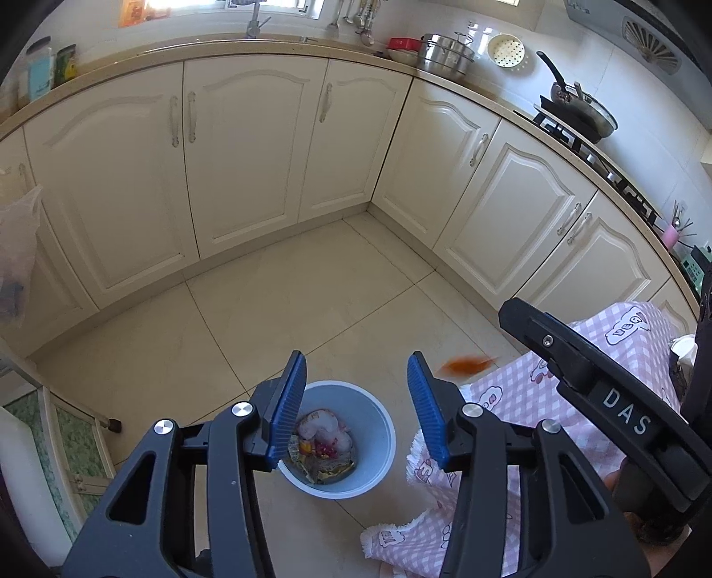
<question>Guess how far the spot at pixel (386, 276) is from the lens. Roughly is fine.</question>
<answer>114 cm</answer>
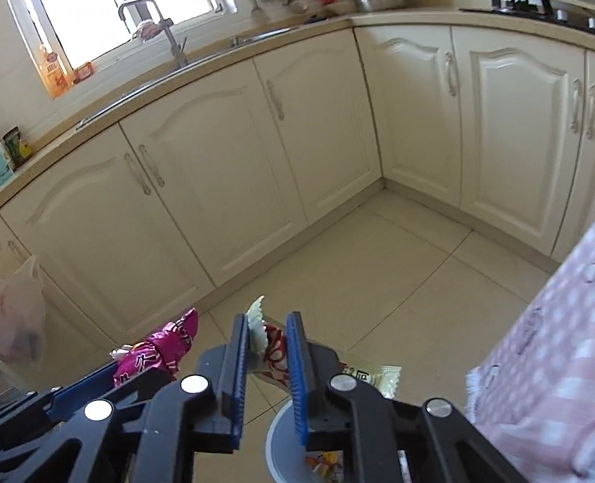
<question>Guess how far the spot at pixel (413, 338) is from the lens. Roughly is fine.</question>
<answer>85 cm</answer>
